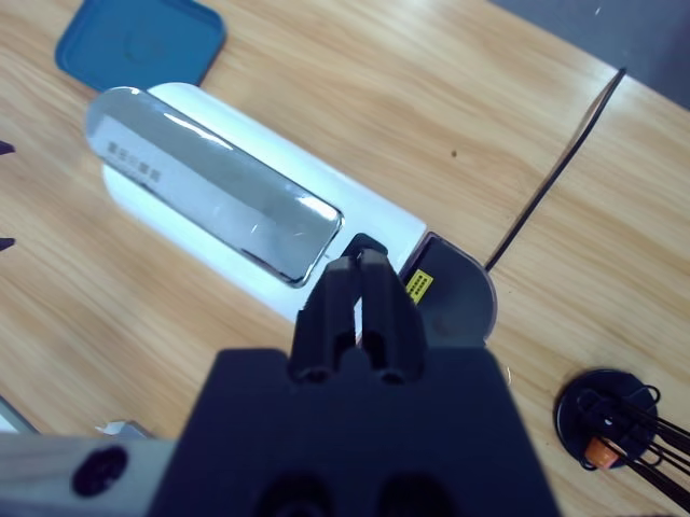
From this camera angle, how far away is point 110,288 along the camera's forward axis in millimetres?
426

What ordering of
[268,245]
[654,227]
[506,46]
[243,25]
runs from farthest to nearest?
[243,25]
[506,46]
[654,227]
[268,245]

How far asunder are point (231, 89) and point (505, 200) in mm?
377

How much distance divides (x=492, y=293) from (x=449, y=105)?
28.4cm

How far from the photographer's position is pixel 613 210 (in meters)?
0.363

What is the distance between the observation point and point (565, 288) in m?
0.365

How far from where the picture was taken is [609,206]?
36.3 cm

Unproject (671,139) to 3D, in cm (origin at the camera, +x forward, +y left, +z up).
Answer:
(35.8, -36.8, 15.6)

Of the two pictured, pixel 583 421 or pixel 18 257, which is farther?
pixel 18 257

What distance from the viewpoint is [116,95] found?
0.617ft

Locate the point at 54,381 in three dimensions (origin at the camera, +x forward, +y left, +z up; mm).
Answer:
(430, 413, -149)

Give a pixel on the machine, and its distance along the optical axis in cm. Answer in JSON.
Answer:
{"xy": [215, 206], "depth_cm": 18.0}

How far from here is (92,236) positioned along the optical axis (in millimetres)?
432

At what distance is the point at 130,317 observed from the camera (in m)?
0.421

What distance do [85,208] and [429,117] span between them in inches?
18.70

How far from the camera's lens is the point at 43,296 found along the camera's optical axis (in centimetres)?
43.7

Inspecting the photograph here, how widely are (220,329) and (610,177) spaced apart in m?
0.502

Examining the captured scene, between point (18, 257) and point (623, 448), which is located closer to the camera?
point (623, 448)
